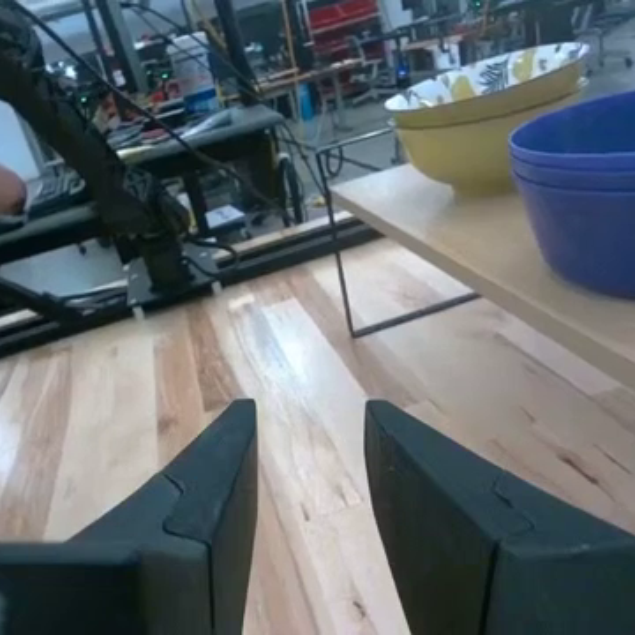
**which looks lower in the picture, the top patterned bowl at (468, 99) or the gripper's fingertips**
The gripper's fingertips are lower in the picture.

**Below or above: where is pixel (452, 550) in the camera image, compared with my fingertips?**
In the camera image, pixel (452, 550) is below the fingertips.

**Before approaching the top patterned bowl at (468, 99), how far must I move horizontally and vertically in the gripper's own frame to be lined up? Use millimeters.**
You'd move 106 millimeters right and 60 millimeters up.

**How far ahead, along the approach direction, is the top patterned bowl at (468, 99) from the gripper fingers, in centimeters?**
24.2 centimeters.

